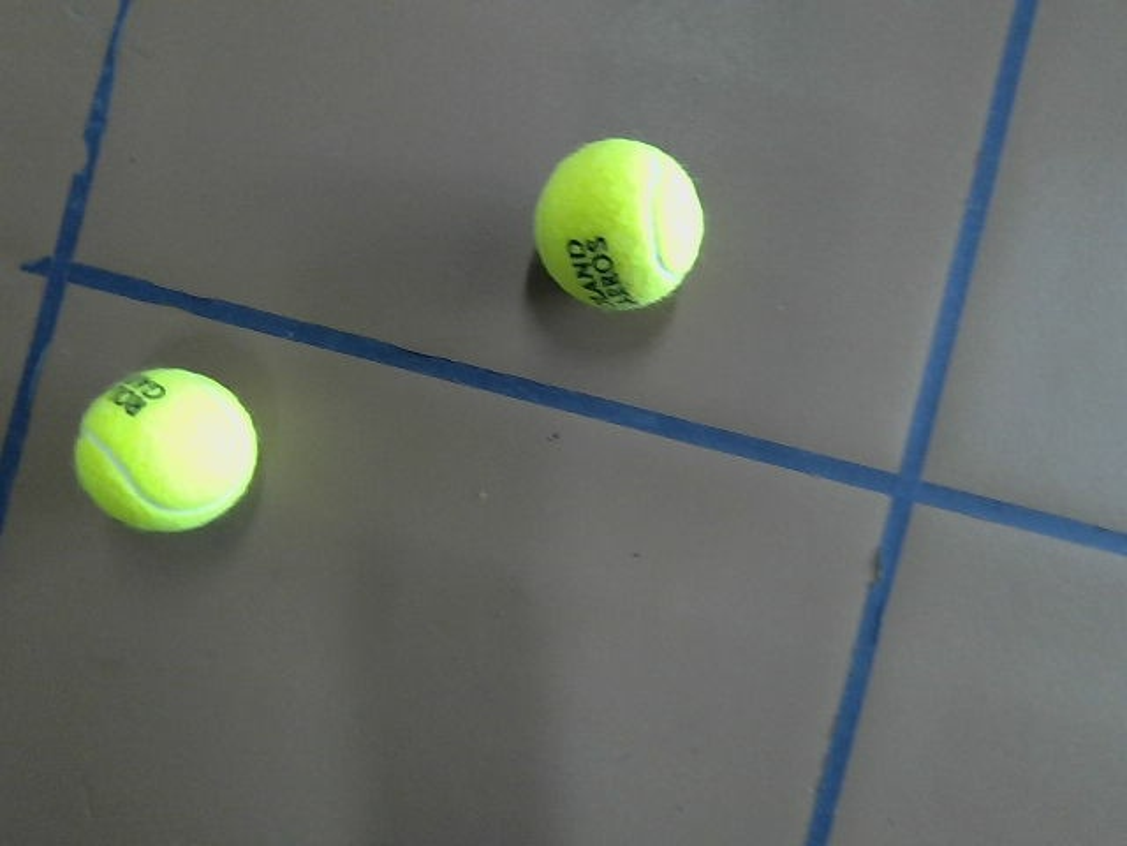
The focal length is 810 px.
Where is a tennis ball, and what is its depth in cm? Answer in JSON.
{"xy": [166, 448], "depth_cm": 31.7}
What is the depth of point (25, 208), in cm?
38.2
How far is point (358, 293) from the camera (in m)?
0.376
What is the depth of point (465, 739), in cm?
37.3
